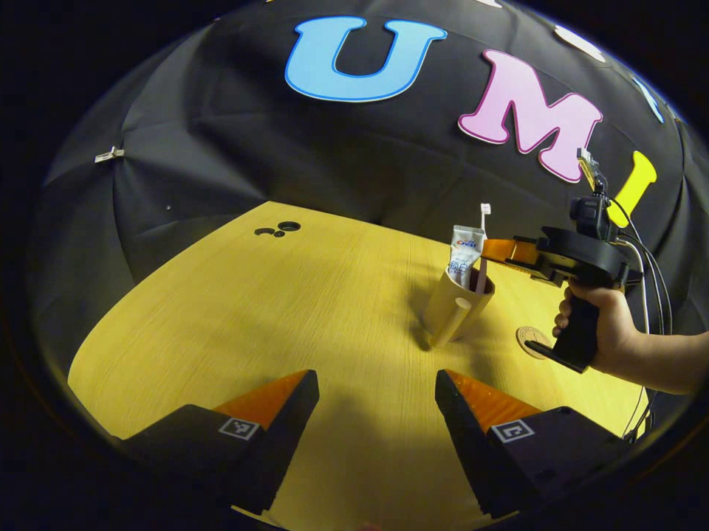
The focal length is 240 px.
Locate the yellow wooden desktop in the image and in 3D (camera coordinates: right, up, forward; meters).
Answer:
(278,310), at (-0.106, -0.068, 0.308)

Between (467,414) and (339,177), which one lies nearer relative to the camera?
(467,414)

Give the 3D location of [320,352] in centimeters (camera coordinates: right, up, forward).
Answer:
(-4.2, -11.6, 26.2)

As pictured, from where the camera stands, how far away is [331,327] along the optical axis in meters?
0.299

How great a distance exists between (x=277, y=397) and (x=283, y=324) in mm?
194

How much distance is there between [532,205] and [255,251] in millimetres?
639

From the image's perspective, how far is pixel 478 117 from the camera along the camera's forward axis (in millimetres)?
350

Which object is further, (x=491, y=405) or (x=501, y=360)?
(x=501, y=360)

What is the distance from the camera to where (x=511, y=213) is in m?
0.485

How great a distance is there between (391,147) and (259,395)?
1.737 ft

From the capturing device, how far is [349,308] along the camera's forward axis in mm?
338

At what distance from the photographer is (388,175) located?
1.668ft

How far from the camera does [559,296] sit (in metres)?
0.472

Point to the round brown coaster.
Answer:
(530, 340)

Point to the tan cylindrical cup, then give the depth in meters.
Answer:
[456,310], 0.244 meters

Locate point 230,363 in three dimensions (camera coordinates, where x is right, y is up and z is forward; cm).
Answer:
(-14.3, -12.2, 21.9)

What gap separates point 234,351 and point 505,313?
1.513ft

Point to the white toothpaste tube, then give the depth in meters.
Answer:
(464, 254), 0.296 meters

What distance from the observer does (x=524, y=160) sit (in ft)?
1.250

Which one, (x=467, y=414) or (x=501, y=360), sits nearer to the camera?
(x=467, y=414)

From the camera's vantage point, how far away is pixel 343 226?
57.9cm
